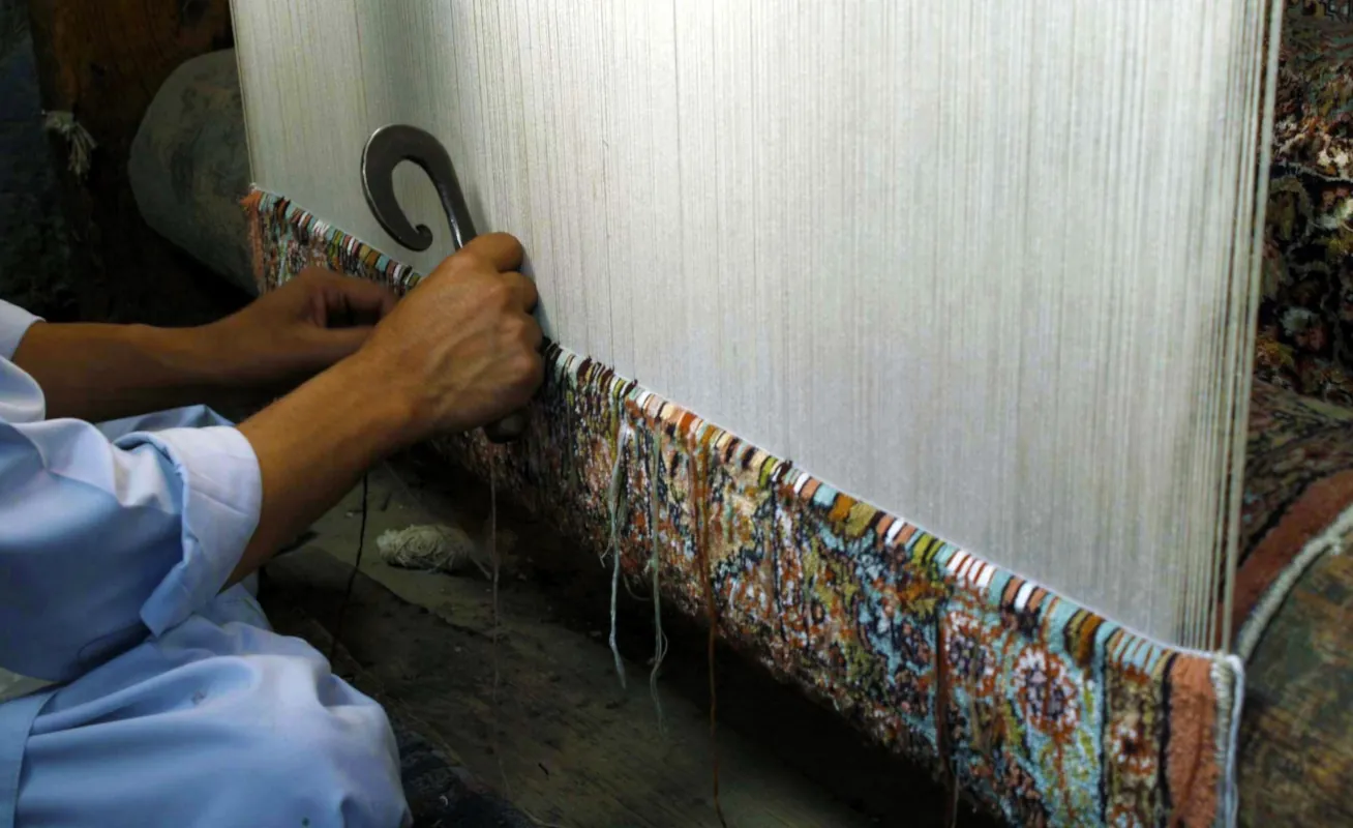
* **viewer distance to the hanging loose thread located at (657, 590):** 43.1 inches
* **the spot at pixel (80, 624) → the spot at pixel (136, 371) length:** 11.3 inches
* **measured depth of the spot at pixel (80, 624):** 38.9 inches
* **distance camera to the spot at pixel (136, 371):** 48.8 inches
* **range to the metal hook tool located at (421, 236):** 45.5 inches
